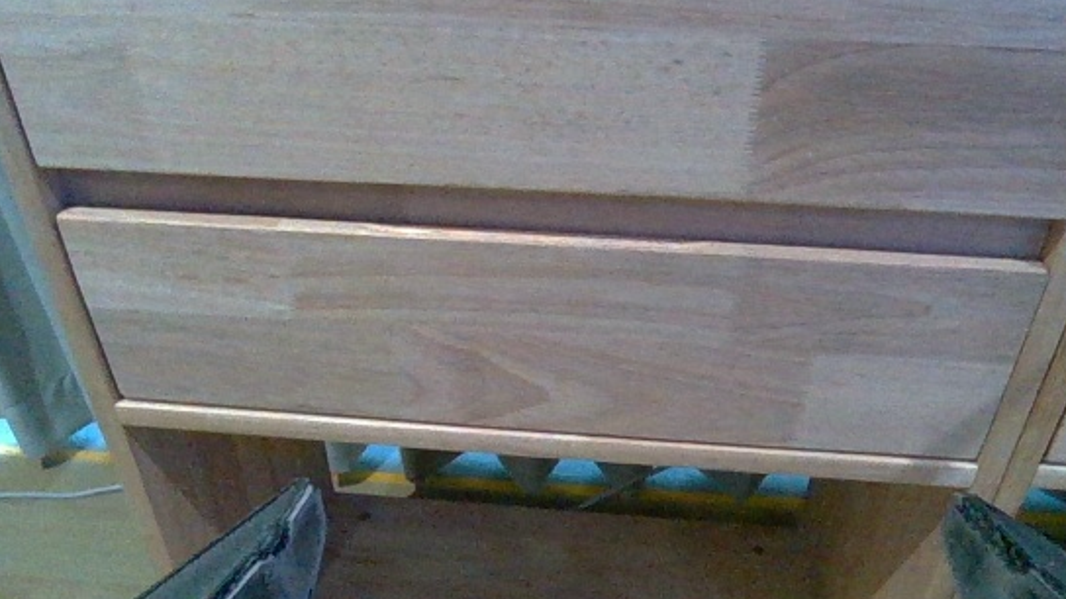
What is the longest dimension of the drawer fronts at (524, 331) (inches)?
21.1 in
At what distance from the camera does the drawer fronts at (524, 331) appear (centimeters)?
44.7 cm
